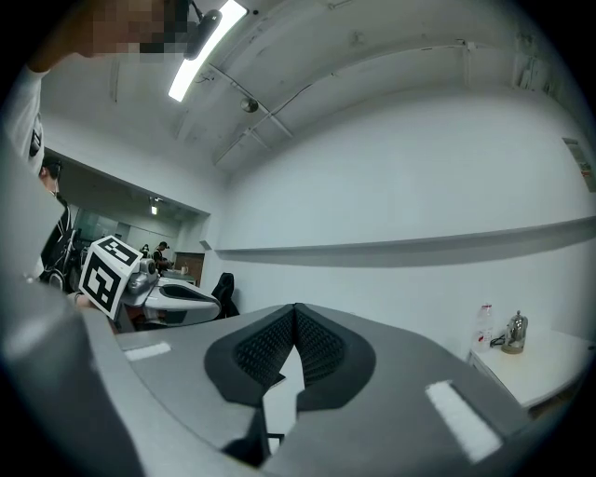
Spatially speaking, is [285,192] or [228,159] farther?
[228,159]

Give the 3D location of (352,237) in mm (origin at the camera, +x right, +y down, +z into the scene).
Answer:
(366, 5, 911)

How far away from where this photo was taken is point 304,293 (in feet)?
3.886

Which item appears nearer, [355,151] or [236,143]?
[355,151]

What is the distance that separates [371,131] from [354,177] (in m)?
0.512

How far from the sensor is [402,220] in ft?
2.417

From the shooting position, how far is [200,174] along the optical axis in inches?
85.42

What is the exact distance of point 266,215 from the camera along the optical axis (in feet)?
5.053

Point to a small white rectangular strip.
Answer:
[455,408]

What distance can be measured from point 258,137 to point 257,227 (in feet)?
4.353

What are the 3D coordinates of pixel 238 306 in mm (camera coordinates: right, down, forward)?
(-798, 954, 1703)

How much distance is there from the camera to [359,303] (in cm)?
89.8

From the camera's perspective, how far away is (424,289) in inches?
26.56

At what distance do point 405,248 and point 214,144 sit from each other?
3.085 metres

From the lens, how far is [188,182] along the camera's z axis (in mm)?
2005

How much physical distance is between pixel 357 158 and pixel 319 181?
371 mm

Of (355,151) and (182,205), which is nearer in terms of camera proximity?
(355,151)

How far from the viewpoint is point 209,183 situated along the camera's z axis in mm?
2300
